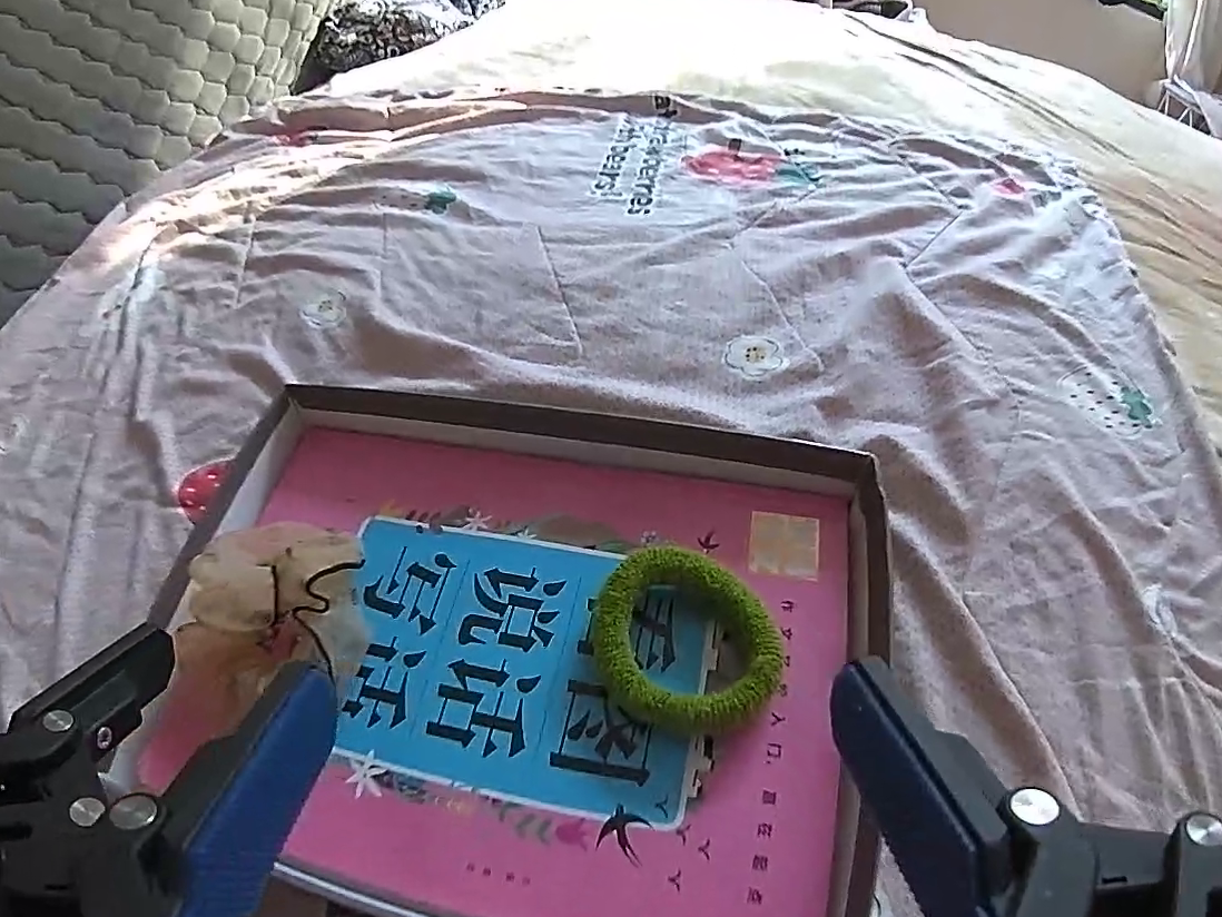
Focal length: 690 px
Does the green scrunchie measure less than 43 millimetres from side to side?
no
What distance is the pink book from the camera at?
242 millimetres
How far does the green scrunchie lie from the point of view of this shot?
276 millimetres
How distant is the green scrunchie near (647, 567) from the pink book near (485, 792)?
111 millimetres
